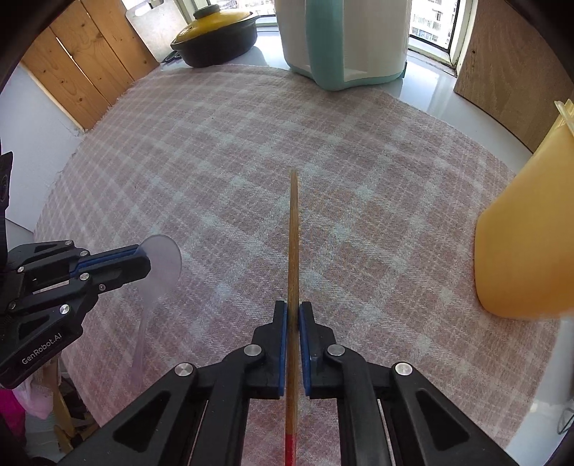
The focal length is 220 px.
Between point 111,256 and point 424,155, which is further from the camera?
point 424,155

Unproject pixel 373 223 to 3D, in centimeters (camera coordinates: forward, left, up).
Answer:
(15.4, -6.3, 1.9)

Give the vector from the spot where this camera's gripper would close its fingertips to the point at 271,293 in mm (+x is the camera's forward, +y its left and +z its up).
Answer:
(21, 13, 6)

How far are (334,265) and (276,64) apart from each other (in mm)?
307

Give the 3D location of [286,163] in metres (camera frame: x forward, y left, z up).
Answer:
(0.180, 0.002, 0.074)

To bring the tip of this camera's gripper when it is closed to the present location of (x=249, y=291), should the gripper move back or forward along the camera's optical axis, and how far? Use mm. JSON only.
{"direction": "forward", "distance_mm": 24}

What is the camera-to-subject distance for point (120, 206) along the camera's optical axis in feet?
0.67

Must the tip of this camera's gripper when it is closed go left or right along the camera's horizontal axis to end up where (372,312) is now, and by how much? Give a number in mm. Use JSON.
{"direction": "right", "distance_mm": 55}

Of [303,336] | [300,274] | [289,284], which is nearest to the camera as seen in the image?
[303,336]

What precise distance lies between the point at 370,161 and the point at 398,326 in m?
0.13

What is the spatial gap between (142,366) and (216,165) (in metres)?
0.20

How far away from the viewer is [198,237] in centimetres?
17.2

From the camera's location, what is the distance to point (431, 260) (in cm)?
13.9

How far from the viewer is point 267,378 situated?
0.07 metres

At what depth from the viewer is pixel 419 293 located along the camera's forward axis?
0.13 metres

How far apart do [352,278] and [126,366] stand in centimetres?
22.2

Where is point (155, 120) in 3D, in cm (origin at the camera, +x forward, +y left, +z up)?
(24.5, 20.1, 19.5)

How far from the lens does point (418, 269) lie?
139 mm

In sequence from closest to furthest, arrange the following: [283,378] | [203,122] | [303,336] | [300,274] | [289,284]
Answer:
[283,378]
[303,336]
[289,284]
[300,274]
[203,122]

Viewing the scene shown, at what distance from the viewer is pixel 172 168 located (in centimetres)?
20.2

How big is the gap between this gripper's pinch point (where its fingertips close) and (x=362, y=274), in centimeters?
5.5

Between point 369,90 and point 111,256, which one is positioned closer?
point 111,256

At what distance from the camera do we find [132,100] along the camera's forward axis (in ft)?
0.99

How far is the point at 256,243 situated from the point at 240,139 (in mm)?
113

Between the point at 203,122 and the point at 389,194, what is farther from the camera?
the point at 203,122

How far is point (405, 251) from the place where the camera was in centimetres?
14.4

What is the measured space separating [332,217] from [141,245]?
13.7cm
